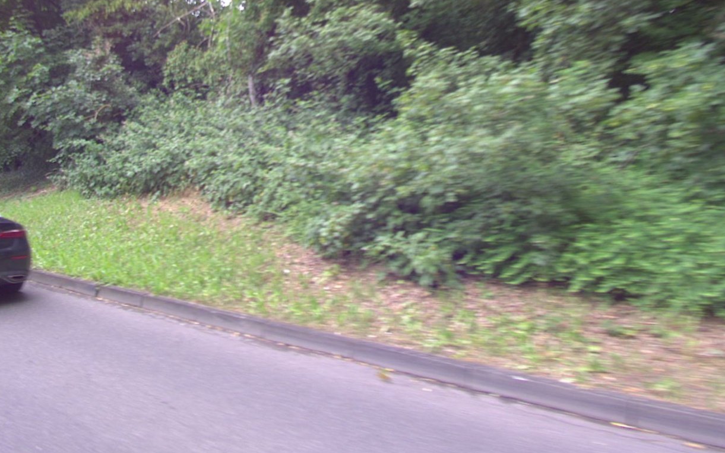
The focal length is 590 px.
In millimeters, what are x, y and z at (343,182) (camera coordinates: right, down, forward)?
(-236, -497, 6927)

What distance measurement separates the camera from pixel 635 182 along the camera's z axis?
593 cm

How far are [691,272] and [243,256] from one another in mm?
4751

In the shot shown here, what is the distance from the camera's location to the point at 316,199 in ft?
26.0

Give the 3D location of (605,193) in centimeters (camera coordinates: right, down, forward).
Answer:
(221, -31, 589)

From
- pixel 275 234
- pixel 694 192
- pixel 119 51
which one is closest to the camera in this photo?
pixel 694 192

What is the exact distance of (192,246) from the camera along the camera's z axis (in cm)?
809

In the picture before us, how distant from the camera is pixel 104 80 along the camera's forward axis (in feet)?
45.5

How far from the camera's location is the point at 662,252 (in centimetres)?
521

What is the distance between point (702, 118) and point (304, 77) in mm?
7359

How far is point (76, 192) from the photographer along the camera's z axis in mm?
13054

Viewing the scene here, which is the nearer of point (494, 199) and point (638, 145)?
point (494, 199)

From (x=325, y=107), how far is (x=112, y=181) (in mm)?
5349

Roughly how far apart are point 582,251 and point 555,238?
0.23 metres

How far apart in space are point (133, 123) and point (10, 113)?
6.06 meters

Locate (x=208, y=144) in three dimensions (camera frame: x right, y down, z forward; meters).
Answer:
(-2.92, -1.49, 10.86)

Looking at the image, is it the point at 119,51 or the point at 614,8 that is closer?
the point at 614,8

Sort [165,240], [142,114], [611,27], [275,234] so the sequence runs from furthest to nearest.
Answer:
[142,114] > [165,240] > [275,234] > [611,27]

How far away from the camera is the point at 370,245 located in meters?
6.88

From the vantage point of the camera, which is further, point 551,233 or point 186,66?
point 186,66

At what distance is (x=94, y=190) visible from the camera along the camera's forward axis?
12980mm

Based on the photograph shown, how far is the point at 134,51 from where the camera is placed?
17.7 metres

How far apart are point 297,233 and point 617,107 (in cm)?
402
